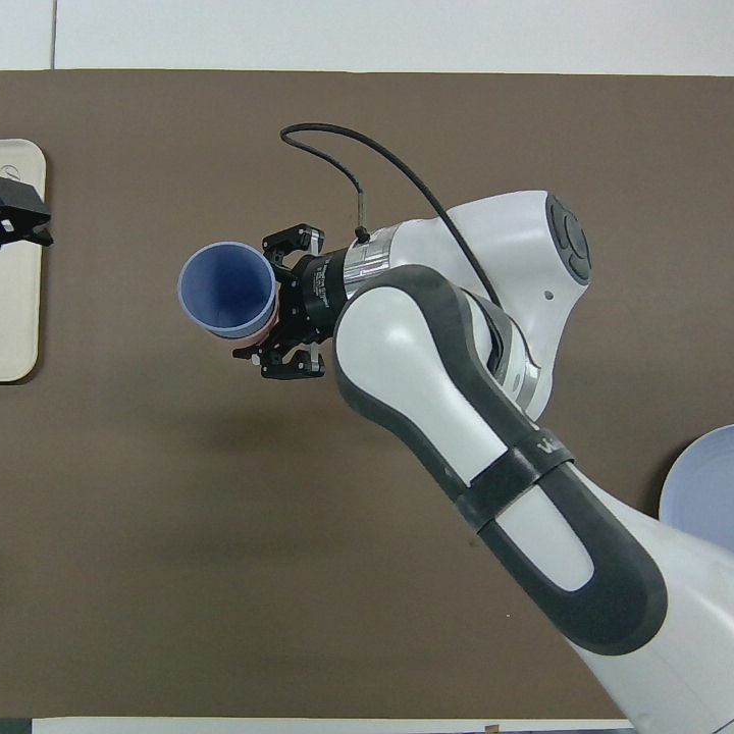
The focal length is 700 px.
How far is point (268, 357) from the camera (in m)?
0.670
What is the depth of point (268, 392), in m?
0.852
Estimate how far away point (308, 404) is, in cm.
85.1
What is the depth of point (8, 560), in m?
0.821
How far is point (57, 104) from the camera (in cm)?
88.8
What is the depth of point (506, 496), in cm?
37.1
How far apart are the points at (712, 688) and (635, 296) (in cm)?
62.2
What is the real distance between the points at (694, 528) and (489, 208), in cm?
55.4
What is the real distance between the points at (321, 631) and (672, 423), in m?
0.490
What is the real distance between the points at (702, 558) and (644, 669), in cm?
6.3
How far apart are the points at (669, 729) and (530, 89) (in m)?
0.771
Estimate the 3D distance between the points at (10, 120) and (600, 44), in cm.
76.7
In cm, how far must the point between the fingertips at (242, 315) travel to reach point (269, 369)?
8.3
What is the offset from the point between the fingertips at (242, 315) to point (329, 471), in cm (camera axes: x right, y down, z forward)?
8.7, 17.9, 13.3
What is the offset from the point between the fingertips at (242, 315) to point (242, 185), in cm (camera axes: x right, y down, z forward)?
-2.5, -17.8, 17.4
